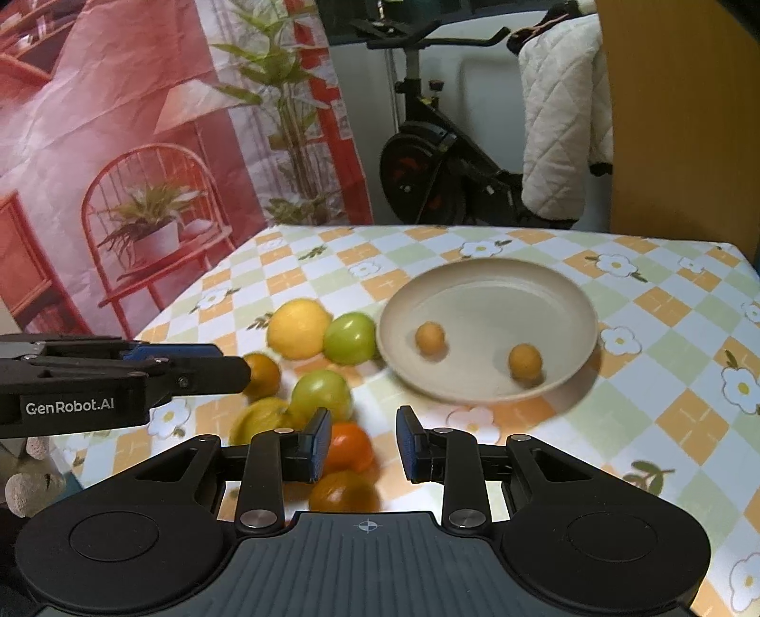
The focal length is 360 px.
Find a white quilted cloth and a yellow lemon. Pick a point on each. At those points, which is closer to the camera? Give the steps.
White quilted cloth: pixel (563, 65), depth: about 49.2 cm
Yellow lemon: pixel (297, 328), depth: about 31.8 cm
Comparison: 31.8 < 49.2
Answer: yellow lemon
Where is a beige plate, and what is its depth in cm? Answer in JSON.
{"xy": [489, 305], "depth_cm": 33.6}
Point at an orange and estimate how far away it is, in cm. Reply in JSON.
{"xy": [344, 491], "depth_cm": 18.8}
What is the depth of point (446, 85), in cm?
120.9
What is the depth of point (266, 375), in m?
0.297
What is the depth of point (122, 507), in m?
0.050
